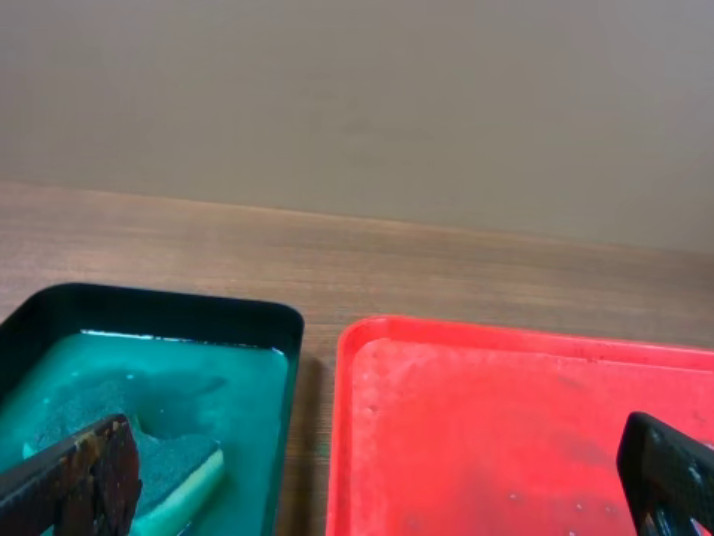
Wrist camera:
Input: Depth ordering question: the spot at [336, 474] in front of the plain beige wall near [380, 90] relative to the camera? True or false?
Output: true
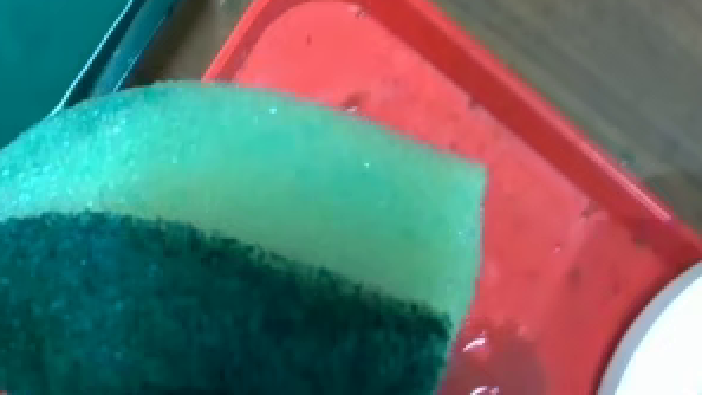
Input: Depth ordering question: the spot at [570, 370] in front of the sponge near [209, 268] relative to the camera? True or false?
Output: false
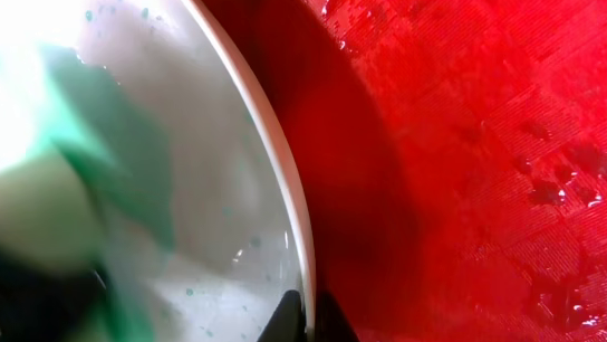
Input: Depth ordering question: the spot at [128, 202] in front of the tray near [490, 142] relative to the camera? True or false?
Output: false
